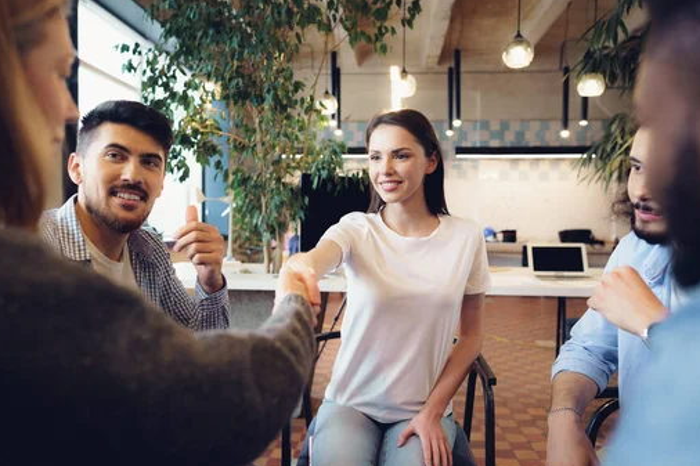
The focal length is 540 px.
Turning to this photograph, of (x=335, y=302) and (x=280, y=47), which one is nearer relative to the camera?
(x=280, y=47)

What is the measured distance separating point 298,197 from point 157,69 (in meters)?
1.18

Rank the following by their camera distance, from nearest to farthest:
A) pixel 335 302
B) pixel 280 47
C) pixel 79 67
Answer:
pixel 280 47
pixel 79 67
pixel 335 302

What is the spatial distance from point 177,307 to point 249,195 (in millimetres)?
1709

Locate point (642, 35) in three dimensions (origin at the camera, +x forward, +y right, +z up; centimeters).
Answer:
(316, 166, 112)

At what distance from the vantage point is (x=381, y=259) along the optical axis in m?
1.78

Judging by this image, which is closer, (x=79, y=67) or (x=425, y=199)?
(x=425, y=199)

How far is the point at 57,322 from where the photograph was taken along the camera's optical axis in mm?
504

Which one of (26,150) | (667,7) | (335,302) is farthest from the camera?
(335,302)

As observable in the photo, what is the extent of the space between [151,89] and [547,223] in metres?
8.23

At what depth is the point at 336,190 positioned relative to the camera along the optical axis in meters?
3.55

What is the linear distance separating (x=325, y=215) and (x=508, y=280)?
1.25 m

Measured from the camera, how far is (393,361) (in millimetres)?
1691

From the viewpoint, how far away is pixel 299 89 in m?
3.32

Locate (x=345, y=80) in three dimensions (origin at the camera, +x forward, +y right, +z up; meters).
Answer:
(9.96, -0.09, 2.77)

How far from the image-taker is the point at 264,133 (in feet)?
11.2

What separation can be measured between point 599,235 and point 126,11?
8.40 metres

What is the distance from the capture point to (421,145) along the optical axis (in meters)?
1.93

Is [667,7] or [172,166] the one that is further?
[172,166]

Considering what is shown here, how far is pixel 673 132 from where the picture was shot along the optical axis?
48cm

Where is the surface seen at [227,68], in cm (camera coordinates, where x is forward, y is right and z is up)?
(320, -72, 97)

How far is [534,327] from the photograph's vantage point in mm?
6693

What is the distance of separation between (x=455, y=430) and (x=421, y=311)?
37cm
